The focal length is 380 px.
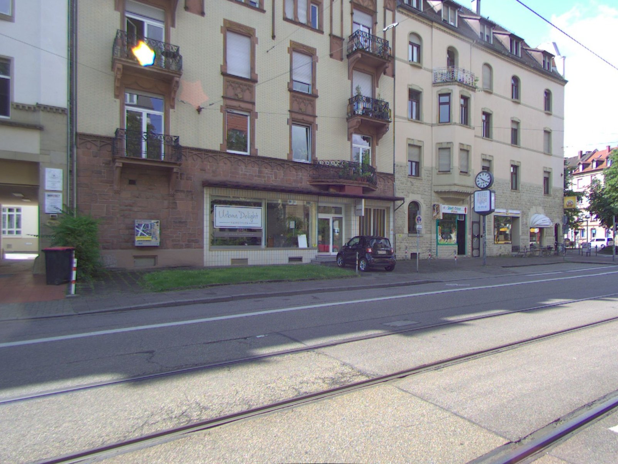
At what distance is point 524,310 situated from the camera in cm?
762

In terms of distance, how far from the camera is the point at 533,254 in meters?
28.3

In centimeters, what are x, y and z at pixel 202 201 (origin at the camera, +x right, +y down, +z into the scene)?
(-473, -132, 1711)

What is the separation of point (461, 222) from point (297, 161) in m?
13.6

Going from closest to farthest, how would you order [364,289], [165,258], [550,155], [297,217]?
[364,289] → [165,258] → [297,217] → [550,155]

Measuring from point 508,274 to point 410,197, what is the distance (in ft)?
29.1

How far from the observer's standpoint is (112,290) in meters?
10.1

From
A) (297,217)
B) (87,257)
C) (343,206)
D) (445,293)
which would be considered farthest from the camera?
(297,217)

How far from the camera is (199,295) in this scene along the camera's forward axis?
9.75m

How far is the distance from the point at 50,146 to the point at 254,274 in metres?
8.82

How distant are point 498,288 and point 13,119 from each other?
16852 mm

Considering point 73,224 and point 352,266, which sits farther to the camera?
point 352,266

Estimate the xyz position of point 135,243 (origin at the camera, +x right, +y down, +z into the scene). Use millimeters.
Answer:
(-6991, 428, 15625)

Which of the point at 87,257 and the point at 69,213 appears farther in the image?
the point at 69,213

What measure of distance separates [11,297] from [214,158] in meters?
9.91

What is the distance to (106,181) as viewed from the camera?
15.2m

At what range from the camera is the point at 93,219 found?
524 inches

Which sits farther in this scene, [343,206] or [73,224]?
[343,206]

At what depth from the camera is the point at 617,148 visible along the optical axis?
4385 cm

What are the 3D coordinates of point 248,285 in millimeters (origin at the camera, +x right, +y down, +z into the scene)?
(-1771, 1523, 11265)

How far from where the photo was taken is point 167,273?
1255 centimetres

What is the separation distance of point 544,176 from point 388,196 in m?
19.8

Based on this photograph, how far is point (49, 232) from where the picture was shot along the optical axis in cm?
1213
